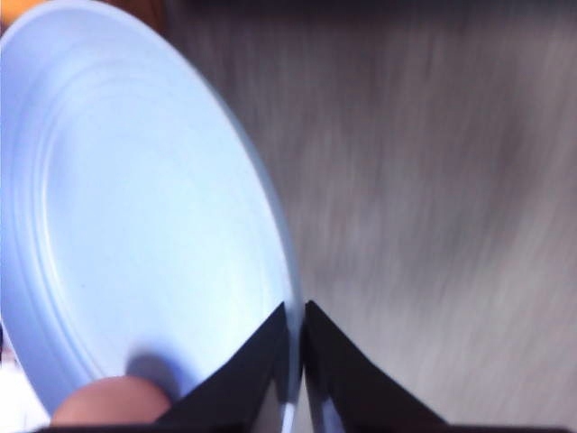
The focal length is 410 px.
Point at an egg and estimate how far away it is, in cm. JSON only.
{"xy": [123, 399], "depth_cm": 17.0}
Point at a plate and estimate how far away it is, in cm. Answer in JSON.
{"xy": [147, 256], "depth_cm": 17.0}
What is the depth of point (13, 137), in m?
0.188
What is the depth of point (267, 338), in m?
0.096
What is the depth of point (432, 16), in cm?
18.8
